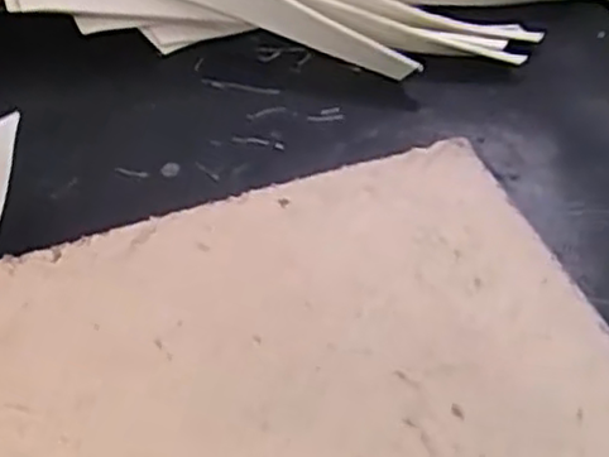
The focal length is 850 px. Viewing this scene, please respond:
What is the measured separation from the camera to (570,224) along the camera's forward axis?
1.057 ft

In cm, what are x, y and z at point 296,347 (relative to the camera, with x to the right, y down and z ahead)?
(-0.3, 3.6, 26.2)

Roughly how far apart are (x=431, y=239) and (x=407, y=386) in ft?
0.199

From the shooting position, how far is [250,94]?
400 millimetres

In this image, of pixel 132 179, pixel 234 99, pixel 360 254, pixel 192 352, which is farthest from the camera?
pixel 234 99

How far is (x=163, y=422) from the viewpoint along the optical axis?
0.797ft

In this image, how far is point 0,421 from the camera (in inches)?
9.64

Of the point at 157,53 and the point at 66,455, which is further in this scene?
the point at 157,53

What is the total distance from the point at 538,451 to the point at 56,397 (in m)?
0.136

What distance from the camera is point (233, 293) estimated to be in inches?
10.82

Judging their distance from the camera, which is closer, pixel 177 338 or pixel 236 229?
pixel 177 338

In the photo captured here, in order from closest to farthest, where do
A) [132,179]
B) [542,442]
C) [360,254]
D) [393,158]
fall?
[542,442], [360,254], [393,158], [132,179]

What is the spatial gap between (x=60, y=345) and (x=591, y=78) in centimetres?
25.4

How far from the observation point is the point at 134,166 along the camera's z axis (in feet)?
1.204

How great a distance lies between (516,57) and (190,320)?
21.1 centimetres

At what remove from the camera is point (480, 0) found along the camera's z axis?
0.434m

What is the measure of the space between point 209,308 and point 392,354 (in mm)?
59

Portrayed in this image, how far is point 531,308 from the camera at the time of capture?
26.7 cm

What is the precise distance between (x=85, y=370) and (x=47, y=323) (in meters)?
0.026

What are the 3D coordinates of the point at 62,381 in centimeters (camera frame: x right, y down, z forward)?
(-7.4, 4.7, 25.6)

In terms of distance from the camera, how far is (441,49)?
0.403 m

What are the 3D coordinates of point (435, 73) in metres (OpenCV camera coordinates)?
(0.058, -0.070, 0.396)

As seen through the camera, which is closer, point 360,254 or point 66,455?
point 66,455
